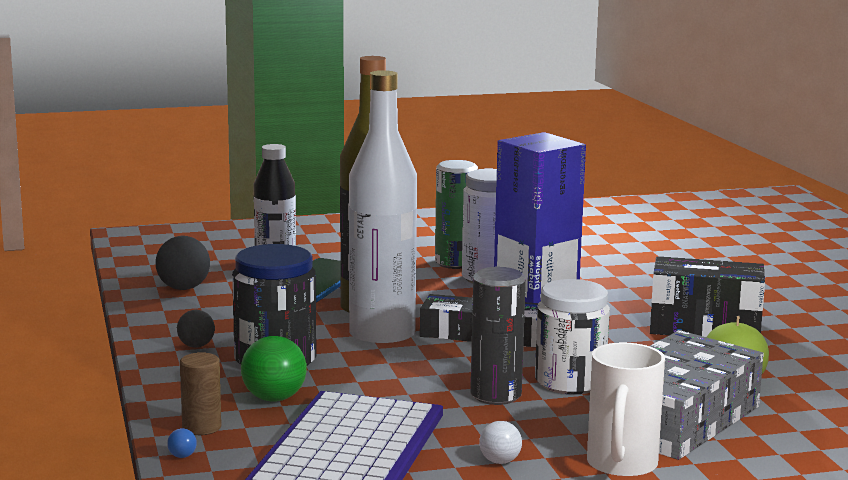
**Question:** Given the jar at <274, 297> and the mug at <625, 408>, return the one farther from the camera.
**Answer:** jar

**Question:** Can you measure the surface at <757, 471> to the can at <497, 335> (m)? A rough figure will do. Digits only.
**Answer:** 0.3

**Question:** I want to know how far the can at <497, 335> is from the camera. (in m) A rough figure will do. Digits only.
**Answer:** 1.5

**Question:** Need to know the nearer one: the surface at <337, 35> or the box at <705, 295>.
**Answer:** box at <705, 295>

